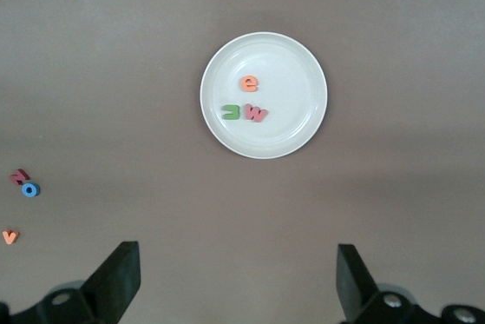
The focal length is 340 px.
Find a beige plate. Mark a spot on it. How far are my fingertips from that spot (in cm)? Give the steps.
Where the fingertips would meet: pixel (241, 251), depth ≈ 16.4 cm
Beige plate: pixel (287, 67), depth ≈ 53.4 cm
Forward = object depth - fingertip depth = 53.4 - 16.4 = 37.0 cm
Right of the fingertips ≈ 4.9 cm
Down from the fingertips ≈ -15.8 cm
Distance = √(forward² + right² + down²) = √(37.0² + 4.9² + (-15.8)²) = 40.5 cm
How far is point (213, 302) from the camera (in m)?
0.624
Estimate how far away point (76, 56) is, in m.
0.540
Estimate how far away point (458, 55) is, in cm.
53.3
